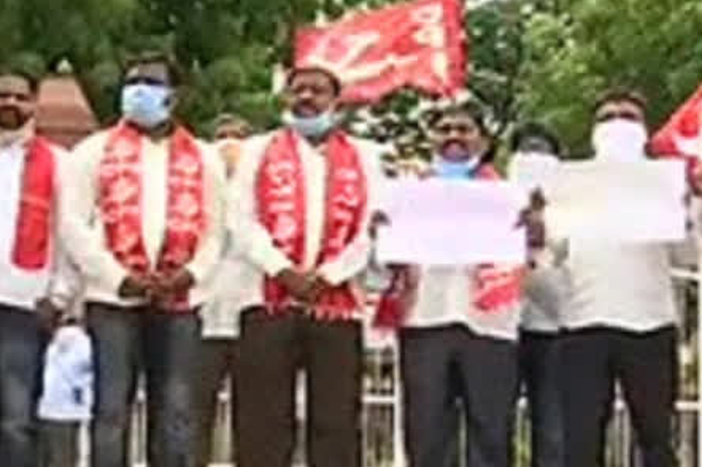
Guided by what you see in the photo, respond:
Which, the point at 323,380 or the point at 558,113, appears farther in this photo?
the point at 558,113

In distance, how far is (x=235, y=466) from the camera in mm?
11169

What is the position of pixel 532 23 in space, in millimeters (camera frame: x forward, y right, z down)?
(41800, 2486, -2877)

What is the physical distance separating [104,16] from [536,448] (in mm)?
15033

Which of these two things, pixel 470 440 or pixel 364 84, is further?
pixel 364 84

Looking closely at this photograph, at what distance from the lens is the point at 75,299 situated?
37.4 ft

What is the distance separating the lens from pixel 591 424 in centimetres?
1115

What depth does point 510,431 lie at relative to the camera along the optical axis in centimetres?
1114

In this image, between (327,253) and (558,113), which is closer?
(327,253)

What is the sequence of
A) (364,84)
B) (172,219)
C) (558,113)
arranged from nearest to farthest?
1. (172,219)
2. (364,84)
3. (558,113)

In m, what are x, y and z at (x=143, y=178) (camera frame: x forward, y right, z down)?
(10.77, -0.73, -0.19)

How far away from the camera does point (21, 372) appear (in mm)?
10972

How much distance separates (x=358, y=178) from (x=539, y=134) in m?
1.31

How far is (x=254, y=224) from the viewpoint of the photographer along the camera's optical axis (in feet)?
35.4

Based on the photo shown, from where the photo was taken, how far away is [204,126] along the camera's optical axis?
27.2 metres

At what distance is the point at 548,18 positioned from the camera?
41.1m

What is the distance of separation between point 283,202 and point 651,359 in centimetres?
148

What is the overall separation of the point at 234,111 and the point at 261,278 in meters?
15.9

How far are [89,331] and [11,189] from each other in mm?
581

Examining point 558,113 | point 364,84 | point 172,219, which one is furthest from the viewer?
point 558,113

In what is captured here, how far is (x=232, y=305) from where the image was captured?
11.4 metres

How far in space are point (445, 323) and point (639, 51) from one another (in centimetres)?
2204

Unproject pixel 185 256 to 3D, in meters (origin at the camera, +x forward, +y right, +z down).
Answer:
(10.75, -0.58, 0.08)
